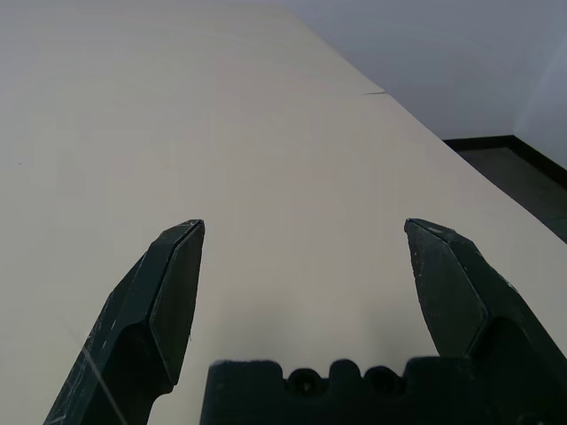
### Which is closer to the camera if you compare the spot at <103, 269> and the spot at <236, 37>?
The spot at <103, 269> is nearer the lens.

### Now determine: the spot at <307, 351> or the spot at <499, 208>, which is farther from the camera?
Farther: the spot at <499, 208>

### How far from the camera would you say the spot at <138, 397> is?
Depth: 3 inches.

